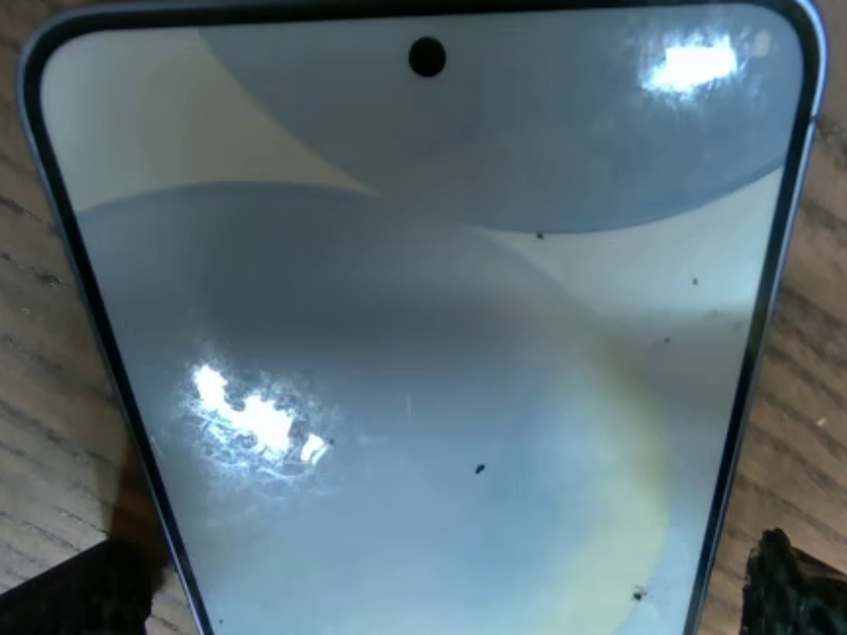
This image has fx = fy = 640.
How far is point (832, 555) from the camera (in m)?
0.107
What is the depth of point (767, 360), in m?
0.087
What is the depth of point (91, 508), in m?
0.091
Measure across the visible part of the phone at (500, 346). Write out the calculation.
True size ≈ 7.5 cm
Opposite edges: (105, 350), (760, 344)
Size in pixels = √((760 - 105)² + (350 - 344)²) = 655 px
